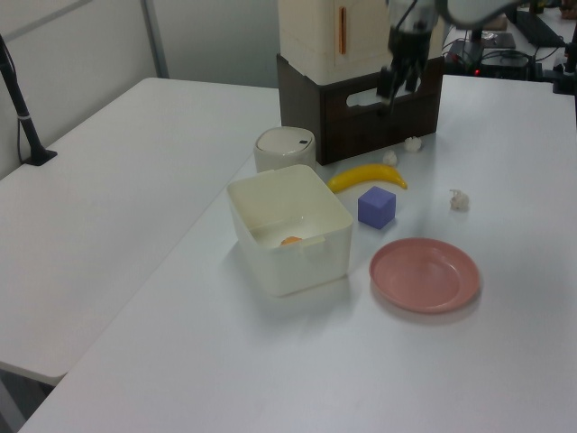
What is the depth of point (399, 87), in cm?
103.7
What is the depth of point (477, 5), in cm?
80.7
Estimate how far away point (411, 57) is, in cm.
99.7
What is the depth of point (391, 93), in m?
1.041
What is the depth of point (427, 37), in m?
0.981
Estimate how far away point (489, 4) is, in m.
0.806
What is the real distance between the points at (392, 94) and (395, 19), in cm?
13.9
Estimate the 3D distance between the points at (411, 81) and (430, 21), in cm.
17.9
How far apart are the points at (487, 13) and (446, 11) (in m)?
0.059
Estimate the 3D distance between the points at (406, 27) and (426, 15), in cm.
3.9
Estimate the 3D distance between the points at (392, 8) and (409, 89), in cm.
21.1
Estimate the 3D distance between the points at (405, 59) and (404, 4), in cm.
11.0
